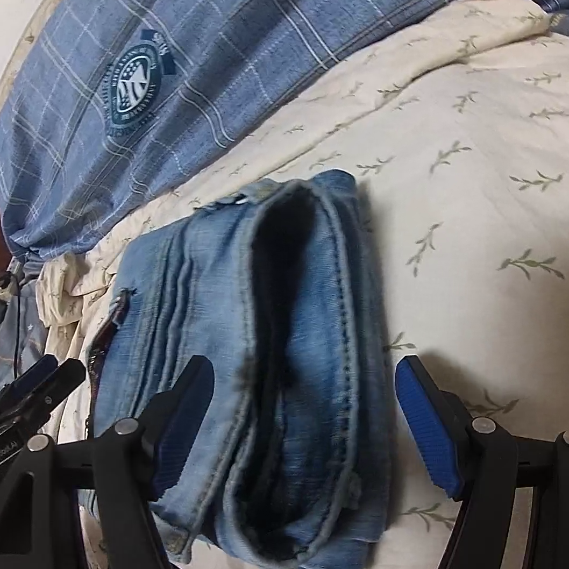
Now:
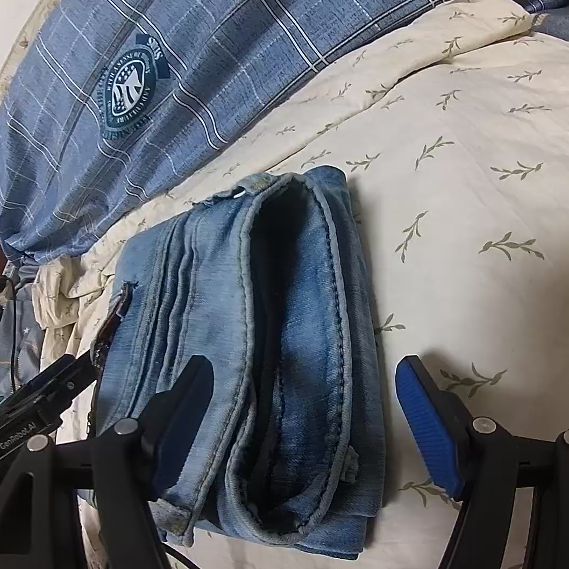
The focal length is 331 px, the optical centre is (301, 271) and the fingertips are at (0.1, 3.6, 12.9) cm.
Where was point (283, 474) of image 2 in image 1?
[283, 496]
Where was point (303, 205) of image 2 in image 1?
[309, 213]
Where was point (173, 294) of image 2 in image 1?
[172, 305]
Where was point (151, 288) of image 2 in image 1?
[150, 297]
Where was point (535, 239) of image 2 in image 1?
[555, 257]
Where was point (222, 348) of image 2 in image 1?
[223, 363]
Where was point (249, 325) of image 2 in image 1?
[251, 341]
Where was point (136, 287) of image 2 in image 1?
[134, 295]
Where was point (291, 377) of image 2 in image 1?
[295, 396]
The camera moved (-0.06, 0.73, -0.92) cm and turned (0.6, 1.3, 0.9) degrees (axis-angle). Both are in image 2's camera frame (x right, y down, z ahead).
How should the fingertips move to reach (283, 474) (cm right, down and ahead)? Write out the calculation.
Same point in image 1: (283, 496)
Lens distortion: too large to triangulate
Depth ≈ 11.7 cm
Right of the camera ≈ -0.7 cm
Down from the camera ≈ 8.3 cm
Offset = (right, down, depth) − fingertips = (-0.7, 8.3, 11.7) − (0.1, 3.6, 12.9) = (-0.8, 4.7, -1.2) cm
Would the fingertips close on that exact spot? no
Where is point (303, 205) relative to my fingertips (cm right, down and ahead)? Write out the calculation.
Same point in image 1: (309, 213)
Lens distortion: small
With the camera's turn undone = (309, 213) rotated by (-0.6, -1.3, -0.9) degrees = (301, 217)
Disparity in y = 217 − 205 = 12 px
Pixels from centre = 217 − 271 = -54 px
Depth = (focal length × move down − pixels from centre × move ahead) / disparity = (331 × 0.73 − (-54) × (-0.92)) / 12 = (241.63 − 49.68) / 12 = 191.95 / 12 = 16.0 cm
Right of the camera = (x − centre x) × depth / focal length = (303 − 301) × 16.0 / 331 = 0.1 cm
Down from the camera = (y − centre y) × depth / focal length = (205 − 271) × 16.0 / 331 = -3.2 cm
Offset = (right, down, depth) − fingertips = (0.1, -3.2, 16.0) − (0.1, 3.6, 12.9) = (0.0, -6.8, 3.1) cm
Would the fingertips close on that exact spot? no
